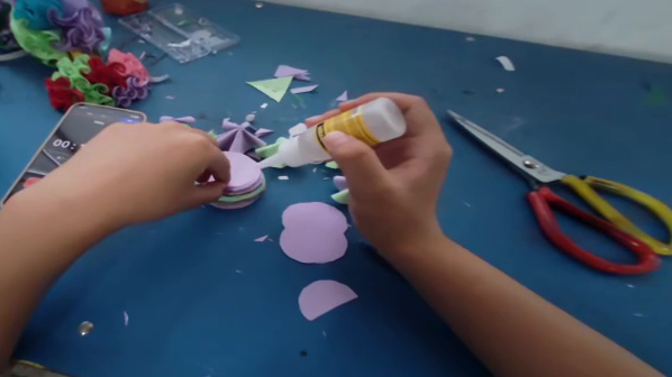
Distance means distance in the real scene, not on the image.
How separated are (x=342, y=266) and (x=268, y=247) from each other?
5.8cm

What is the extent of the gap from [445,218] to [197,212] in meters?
0.21

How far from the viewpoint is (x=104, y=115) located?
29.0 centimetres

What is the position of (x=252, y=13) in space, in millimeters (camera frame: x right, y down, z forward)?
(-108, -293, 481)

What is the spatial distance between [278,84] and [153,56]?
148 millimetres

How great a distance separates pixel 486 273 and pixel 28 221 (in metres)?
0.25

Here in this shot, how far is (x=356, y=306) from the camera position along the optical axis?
264 mm

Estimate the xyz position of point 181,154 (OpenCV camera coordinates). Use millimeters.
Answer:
(-80, -25, 179)

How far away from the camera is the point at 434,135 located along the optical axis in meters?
0.23

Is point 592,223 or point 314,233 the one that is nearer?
point 314,233

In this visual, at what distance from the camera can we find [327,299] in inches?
10.17

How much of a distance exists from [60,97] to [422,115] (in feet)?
1.00

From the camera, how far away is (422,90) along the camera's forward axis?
45.4 centimetres

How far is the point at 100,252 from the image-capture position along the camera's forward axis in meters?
0.22

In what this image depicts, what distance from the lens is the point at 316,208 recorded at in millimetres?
306

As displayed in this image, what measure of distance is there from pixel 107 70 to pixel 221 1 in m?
0.26

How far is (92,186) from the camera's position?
15.0cm

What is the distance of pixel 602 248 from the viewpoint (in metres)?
0.37

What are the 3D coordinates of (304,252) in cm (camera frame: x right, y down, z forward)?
(-2.3, 6.5, 27.7)
